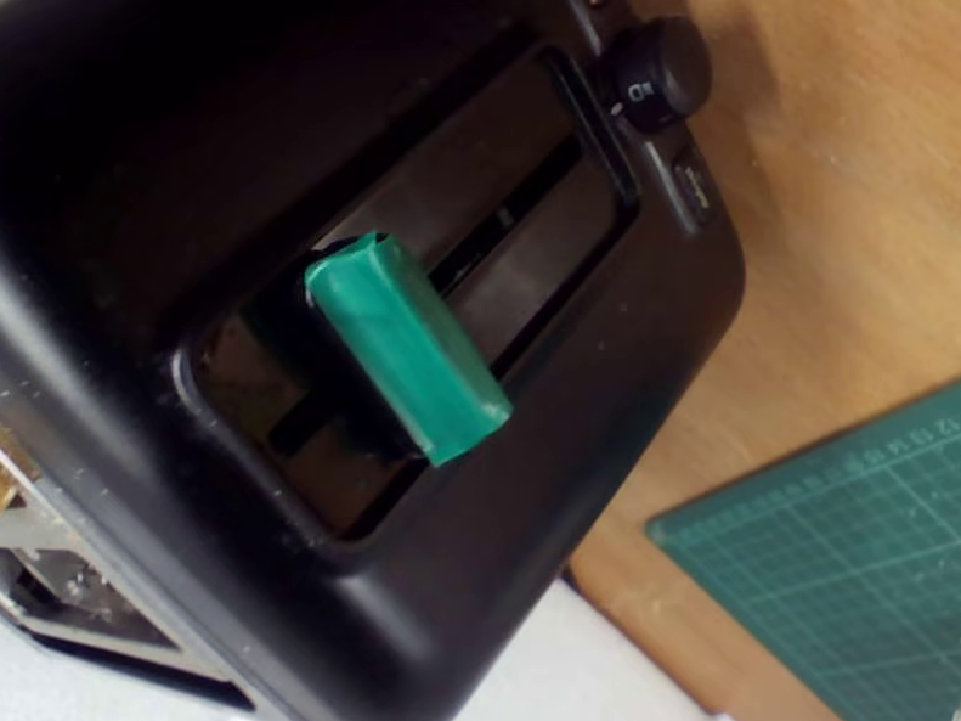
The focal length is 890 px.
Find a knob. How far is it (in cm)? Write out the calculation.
Position in the image: (660, 58)
Opposite edges: (609, 98), (706, 49)
Size in the image = √((706 - 609)² + (98 - 49)²) = 109 px
Physical size ≈ 3.9 cm
Distance from the camera = focal length · physical size / size in the image = 890 · 3.9 / 109 = 31.8 cm
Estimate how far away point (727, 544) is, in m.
0.60
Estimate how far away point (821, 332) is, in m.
0.45
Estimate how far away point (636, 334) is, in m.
0.33
